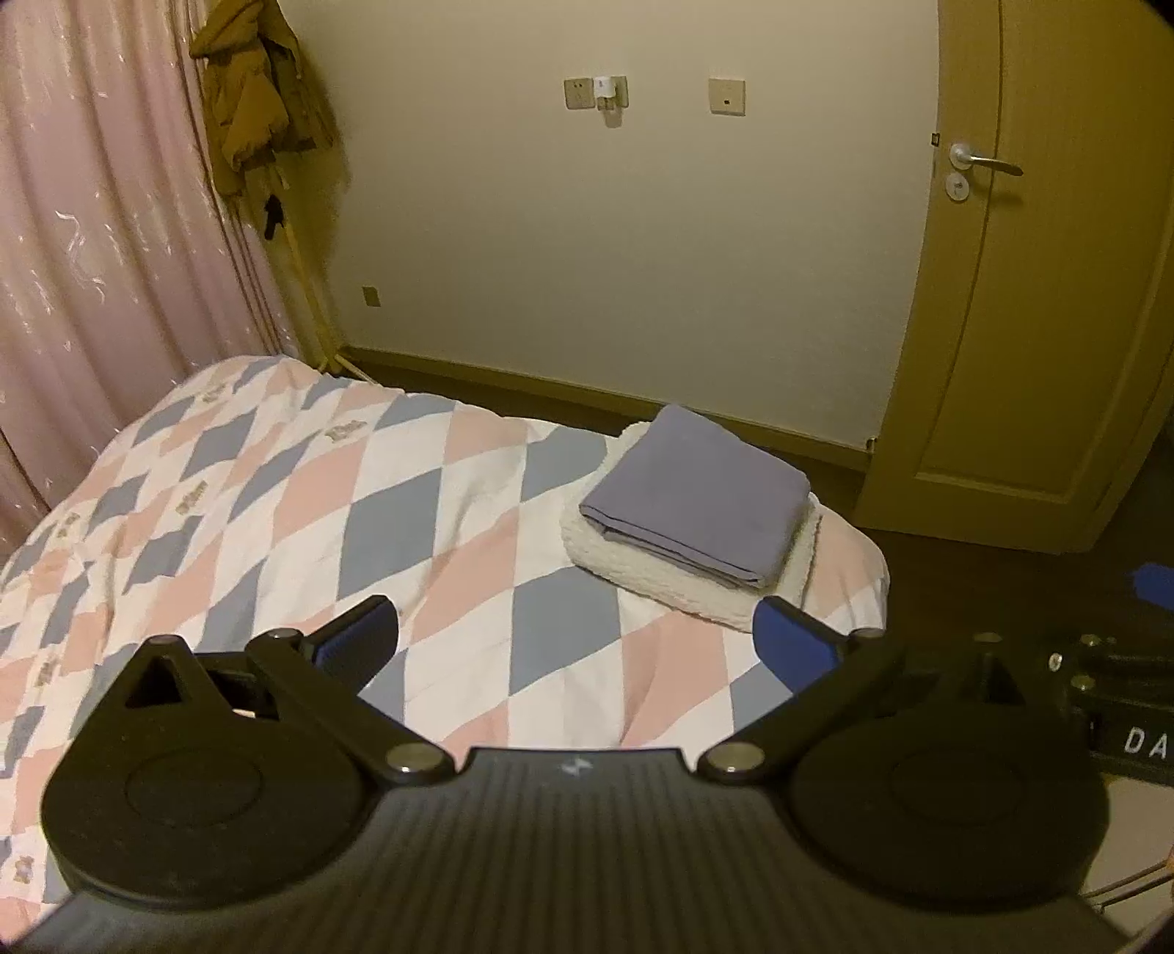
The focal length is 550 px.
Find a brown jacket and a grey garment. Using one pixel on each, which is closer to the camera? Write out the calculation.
Brown jacket: pixel (263, 104), depth: about 117.6 cm
Grey garment: pixel (706, 501), depth: about 58.0 cm
Compare the depths: 58.0 < 117.6
Closer: grey garment
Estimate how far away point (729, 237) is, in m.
1.33
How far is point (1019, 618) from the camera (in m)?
1.05
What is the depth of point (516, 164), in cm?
143.4
